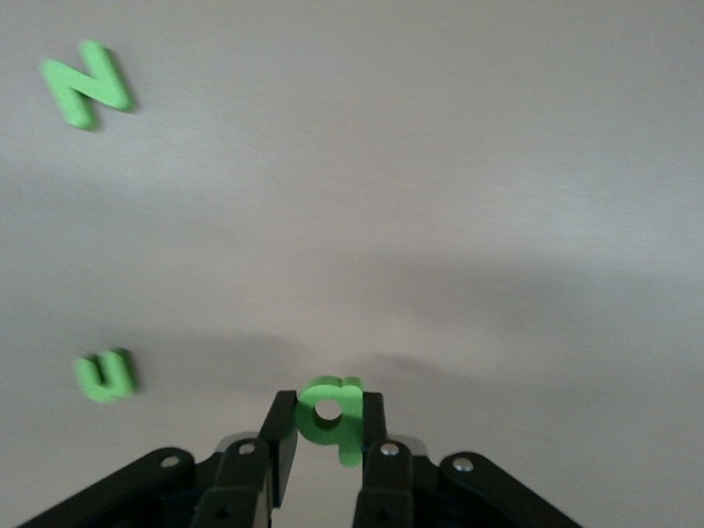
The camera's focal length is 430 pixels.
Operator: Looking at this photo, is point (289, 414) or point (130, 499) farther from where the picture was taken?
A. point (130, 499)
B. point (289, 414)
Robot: B
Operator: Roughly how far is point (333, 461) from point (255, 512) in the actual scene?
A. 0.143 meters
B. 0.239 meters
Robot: A
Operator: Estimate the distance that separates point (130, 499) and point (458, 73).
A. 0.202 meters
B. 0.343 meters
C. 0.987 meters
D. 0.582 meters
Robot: A
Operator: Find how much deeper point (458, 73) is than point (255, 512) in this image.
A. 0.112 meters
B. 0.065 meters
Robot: A
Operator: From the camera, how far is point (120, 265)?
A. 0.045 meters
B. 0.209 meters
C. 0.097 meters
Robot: B
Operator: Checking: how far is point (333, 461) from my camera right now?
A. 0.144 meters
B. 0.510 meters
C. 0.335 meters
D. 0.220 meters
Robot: D
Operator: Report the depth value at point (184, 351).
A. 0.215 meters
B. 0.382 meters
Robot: A
